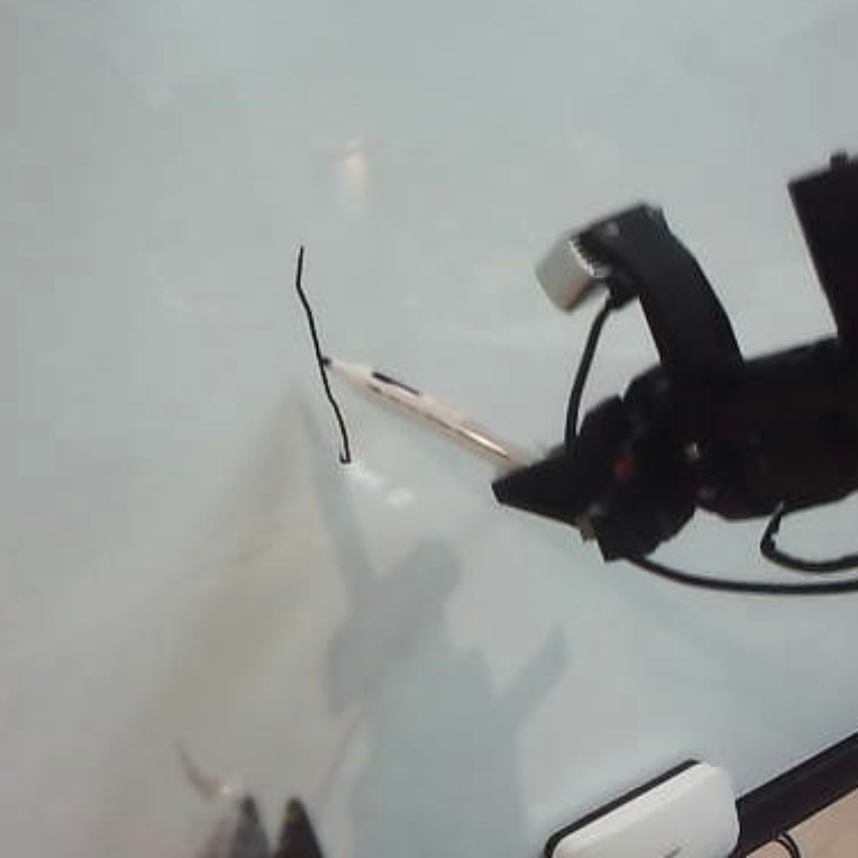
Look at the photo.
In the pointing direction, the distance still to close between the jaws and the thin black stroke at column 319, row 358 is 42 centimetres.
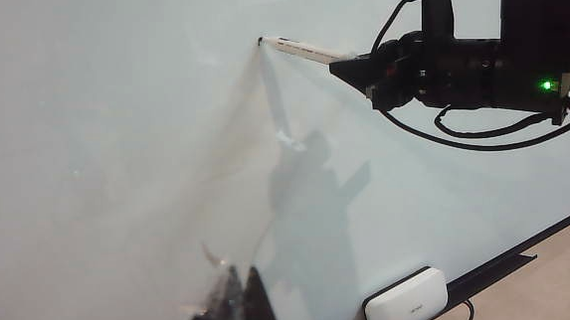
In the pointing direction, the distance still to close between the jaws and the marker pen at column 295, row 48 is 40 centimetres.
